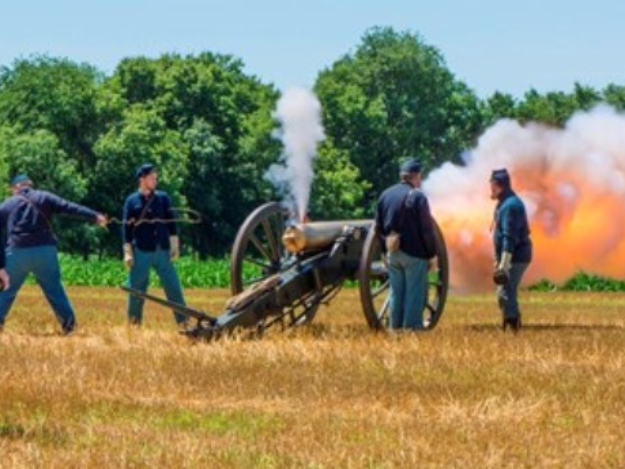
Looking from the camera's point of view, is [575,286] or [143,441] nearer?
[143,441]

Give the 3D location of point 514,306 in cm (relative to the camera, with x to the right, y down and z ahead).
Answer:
(232, 82, 1688)

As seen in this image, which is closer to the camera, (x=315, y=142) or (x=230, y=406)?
(x=230, y=406)

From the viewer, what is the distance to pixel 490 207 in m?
19.8

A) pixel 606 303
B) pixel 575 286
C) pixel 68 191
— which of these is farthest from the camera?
pixel 68 191

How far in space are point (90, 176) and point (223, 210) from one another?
8.31 m

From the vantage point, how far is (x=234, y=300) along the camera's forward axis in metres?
15.3

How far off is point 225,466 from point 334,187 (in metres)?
72.5

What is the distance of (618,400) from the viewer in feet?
33.1

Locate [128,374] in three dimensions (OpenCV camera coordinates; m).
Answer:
(-1.45, 1.10, 11.60)

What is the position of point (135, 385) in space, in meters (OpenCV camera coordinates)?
(-1.32, 1.12, 11.02)

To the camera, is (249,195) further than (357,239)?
Yes

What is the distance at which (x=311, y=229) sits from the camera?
1600 centimetres

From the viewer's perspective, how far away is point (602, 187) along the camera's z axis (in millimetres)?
20341

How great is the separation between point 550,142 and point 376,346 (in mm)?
7382

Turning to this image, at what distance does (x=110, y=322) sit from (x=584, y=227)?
6.66 m

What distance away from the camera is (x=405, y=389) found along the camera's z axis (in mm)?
10724

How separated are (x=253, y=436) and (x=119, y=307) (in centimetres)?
1855

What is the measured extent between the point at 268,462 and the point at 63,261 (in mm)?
47922

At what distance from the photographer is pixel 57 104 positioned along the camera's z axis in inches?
3073

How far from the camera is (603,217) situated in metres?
20.4

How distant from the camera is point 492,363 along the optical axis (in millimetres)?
12452

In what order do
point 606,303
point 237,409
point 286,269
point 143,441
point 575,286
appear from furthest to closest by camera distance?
1. point 575,286
2. point 606,303
3. point 286,269
4. point 237,409
5. point 143,441
